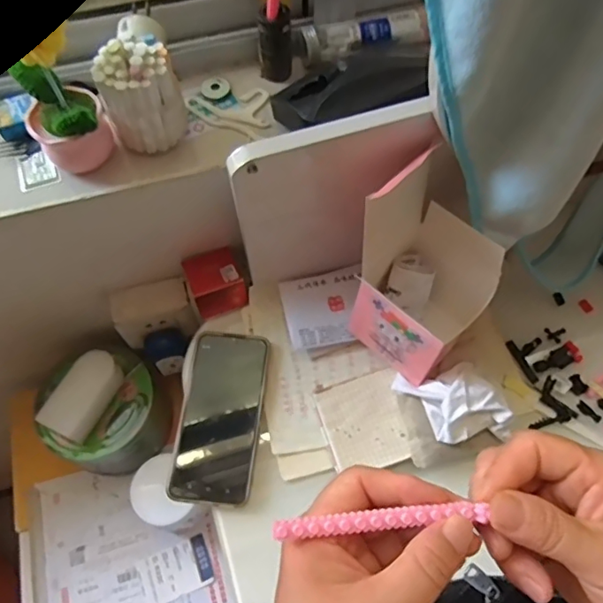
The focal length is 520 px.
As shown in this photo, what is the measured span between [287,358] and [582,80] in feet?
1.15

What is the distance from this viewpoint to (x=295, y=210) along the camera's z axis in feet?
1.93

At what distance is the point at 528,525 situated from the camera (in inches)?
9.02

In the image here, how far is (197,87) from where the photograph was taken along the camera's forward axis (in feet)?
1.58

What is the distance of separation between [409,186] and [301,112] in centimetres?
12.9

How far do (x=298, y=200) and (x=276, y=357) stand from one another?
17.9 centimetres

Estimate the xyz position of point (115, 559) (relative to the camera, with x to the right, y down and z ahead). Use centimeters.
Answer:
(-22.0, 30.4, 61.8)

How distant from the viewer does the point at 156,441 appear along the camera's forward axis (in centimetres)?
65.2

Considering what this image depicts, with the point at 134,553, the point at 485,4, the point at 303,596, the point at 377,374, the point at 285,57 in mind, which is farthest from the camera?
the point at 134,553

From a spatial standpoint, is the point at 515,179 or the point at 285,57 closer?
the point at 515,179

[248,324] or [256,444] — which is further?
[248,324]

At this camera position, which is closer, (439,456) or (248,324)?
(439,456)

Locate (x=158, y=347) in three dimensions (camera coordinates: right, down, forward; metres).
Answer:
(-0.166, 0.054, 0.610)

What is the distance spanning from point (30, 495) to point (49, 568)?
0.305ft

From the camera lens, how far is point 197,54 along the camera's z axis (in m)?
0.49

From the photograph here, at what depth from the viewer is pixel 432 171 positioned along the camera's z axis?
1.499 ft

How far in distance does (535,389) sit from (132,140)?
44.9 cm

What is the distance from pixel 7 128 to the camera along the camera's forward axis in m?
0.45

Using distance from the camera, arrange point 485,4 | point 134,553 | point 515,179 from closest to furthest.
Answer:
point 485,4 → point 515,179 → point 134,553

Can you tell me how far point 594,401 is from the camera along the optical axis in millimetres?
519

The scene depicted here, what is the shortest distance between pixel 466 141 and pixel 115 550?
58.8 cm

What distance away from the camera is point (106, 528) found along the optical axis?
0.64 metres

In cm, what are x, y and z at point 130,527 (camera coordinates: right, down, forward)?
(-20.9, 27.6, 63.9)
